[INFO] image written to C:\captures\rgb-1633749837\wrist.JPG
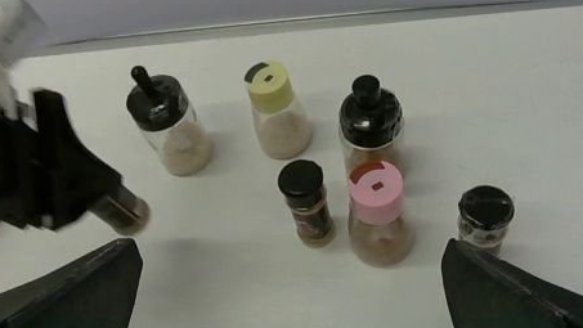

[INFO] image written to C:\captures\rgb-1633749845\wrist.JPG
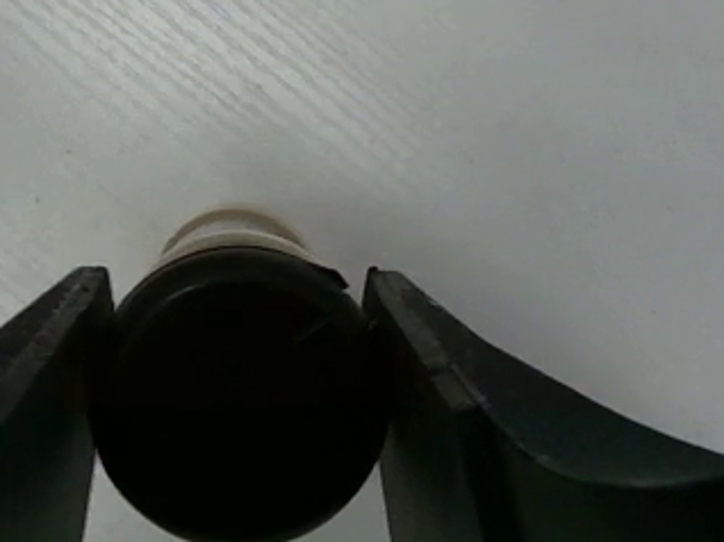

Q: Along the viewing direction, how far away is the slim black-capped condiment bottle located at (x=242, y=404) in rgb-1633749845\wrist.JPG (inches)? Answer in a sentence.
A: The camera sees the slim black-capped condiment bottle located at (x=242, y=404) in rgb-1633749845\wrist.JPG at a depth of 4.5 inches.
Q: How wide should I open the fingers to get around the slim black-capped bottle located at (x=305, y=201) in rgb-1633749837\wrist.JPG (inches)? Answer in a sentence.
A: The span of the slim black-capped bottle located at (x=305, y=201) in rgb-1633749837\wrist.JPG from edge to edge is 1.3 inches.
